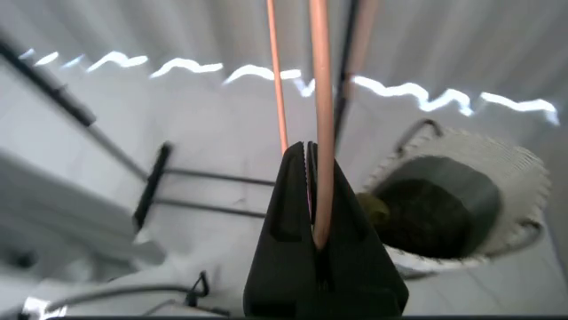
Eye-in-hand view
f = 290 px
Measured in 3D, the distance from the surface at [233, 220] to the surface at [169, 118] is 641 mm.
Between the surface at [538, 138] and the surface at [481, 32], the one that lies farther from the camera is the surface at [538, 138].
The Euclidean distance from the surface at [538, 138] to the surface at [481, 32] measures 548 mm.
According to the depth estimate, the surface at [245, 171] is 1276 mm from the camera.
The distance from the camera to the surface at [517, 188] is 792 mm.
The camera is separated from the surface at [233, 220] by 1176 mm.
